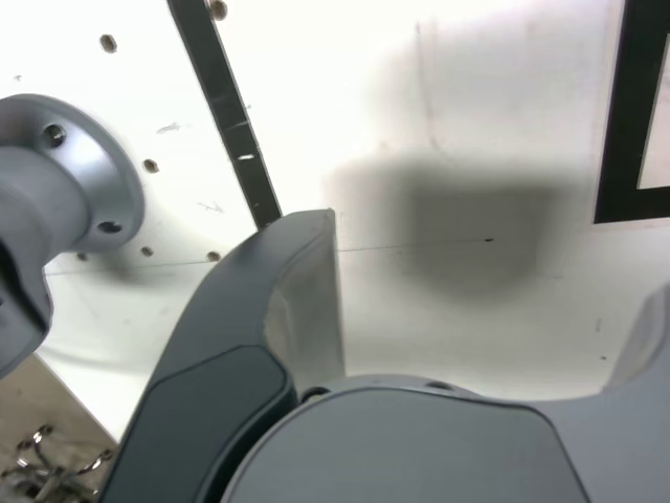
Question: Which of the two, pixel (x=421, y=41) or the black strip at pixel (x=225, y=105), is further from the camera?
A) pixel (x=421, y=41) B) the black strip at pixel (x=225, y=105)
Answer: B

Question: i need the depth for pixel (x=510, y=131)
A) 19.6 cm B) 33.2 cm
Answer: A

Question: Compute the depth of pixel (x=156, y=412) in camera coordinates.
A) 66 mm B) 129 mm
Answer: A

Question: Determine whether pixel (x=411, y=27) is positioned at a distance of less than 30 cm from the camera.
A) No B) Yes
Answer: B

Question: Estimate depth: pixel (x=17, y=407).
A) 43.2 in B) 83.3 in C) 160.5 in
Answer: B

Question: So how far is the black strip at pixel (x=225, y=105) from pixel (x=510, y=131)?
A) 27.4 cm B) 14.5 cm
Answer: B

